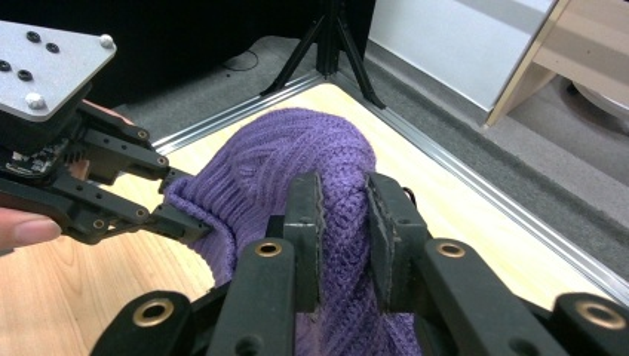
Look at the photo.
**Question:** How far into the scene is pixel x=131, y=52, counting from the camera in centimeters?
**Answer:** 120.2

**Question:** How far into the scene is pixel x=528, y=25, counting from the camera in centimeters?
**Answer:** 108.2

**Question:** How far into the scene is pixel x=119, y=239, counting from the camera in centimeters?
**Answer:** 39.5

